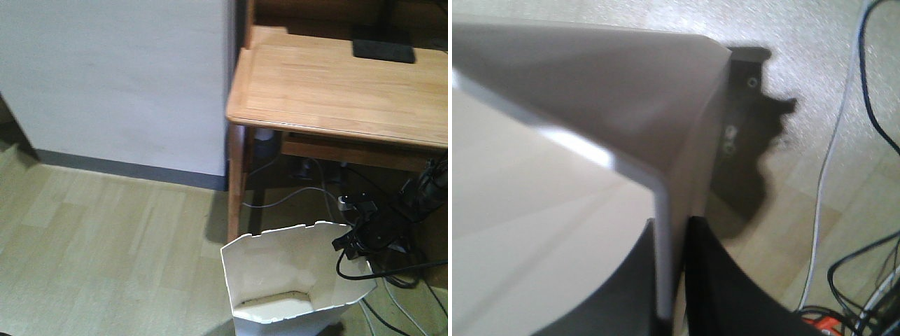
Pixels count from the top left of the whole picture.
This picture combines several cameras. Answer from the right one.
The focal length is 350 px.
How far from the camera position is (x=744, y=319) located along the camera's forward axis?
0.064 metres

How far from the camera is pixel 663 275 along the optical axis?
81 millimetres

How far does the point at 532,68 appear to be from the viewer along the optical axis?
12.8 cm

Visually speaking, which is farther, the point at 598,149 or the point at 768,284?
the point at 768,284

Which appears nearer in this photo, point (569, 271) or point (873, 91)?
point (569, 271)

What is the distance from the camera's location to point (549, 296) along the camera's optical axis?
26.5 cm

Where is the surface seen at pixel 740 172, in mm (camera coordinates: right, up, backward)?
(127, -33, -678)

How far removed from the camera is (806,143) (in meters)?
0.638

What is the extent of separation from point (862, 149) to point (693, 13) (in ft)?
1.261

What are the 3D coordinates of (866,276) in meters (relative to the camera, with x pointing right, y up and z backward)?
(0.369, -0.234, -0.677)

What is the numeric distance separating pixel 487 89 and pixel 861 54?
2.017ft

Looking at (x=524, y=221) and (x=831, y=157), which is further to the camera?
(x=831, y=157)

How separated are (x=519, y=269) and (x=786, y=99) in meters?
0.513

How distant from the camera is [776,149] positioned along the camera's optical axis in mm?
655

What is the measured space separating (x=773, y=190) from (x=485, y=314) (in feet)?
1.761

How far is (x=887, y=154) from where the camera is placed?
0.599m

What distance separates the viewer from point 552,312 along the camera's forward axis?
10.04 inches
